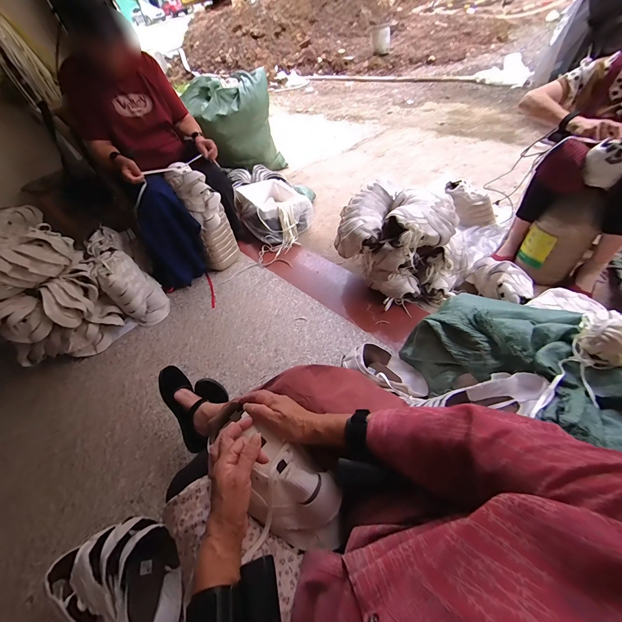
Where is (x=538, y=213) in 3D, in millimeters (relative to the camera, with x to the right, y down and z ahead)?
(862, -370, 1130)

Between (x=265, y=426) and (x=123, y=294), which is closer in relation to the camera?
(x=265, y=426)

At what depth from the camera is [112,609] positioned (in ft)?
1.983

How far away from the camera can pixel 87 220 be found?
1447 mm

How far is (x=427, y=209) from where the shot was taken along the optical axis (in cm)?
98.1

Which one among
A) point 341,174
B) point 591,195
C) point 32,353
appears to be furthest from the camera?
point 341,174

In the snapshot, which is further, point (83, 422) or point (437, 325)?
point (83, 422)

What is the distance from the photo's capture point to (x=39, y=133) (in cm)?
152.0

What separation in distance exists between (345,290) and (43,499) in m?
1.167

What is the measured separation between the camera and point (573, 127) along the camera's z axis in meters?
1.015

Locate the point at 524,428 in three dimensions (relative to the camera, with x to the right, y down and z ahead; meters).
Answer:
(0.216, 0.119, 0.302)

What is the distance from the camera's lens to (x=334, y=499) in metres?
0.409

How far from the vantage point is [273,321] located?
3.886 feet

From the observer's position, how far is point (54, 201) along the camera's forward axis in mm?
1369

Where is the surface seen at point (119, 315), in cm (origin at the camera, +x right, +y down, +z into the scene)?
(-80.3, 2.1, 125.2)

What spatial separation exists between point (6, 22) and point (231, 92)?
96.7cm

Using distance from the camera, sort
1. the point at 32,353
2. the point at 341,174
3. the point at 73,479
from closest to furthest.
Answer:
the point at 73,479
the point at 32,353
the point at 341,174

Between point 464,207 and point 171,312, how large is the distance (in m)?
1.504

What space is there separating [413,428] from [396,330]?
2.599ft

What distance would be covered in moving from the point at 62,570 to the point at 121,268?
926 mm

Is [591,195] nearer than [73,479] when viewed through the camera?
No

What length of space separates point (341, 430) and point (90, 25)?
4.959 feet

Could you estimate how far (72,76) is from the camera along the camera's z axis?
1081mm
